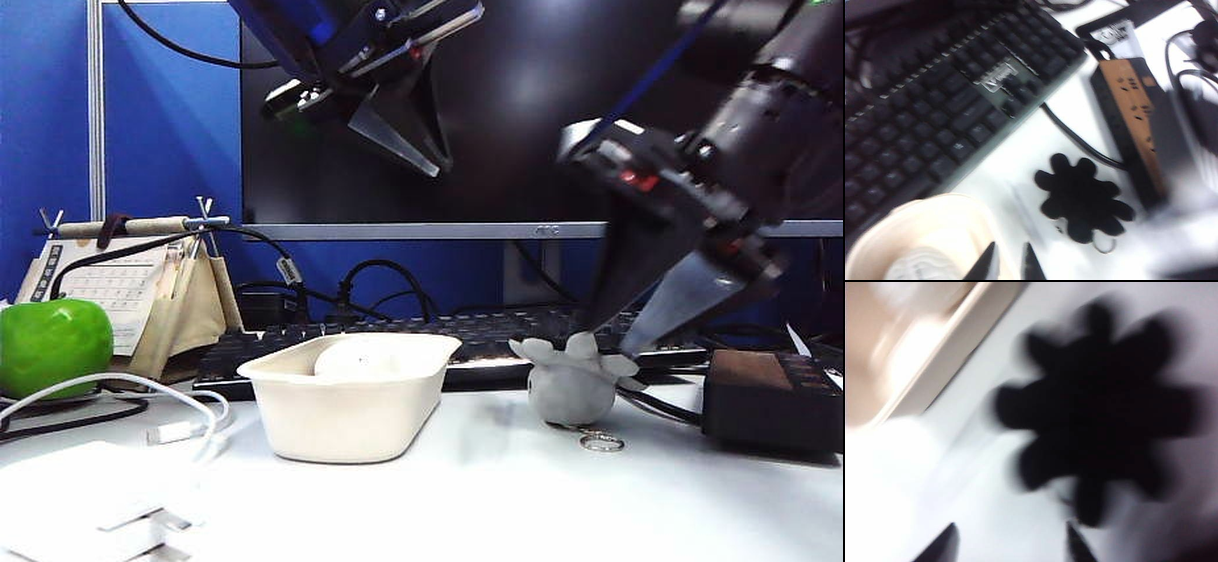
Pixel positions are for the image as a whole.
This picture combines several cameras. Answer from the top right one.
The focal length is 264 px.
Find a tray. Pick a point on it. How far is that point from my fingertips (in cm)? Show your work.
Where the fingertips would meet: pixel (1010, 247), depth ~ 9.5 cm
Tray: pixel (897, 227), depth ~ 21.7 cm
Ahead = object depth - fingertip depth = 21.7 - 9.5 = 12.2 cm
Right of the fingertips ~ -10.4 cm
Down from the fingertips ~ 3.3 cm
Distance = sqrt(ahead**2 + right**2 + down**2) = sqrt(12.2**2 + (-10.4)**2 + 3.3**2) = 16.4 cm
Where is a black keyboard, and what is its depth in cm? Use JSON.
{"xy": [932, 117], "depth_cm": 26.1}
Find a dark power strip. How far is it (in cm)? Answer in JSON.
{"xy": [1136, 117], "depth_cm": 30.8}
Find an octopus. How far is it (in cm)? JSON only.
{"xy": [1081, 198], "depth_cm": 24.0}
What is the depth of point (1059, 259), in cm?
26.1
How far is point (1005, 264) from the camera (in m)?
0.21
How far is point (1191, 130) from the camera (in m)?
0.13
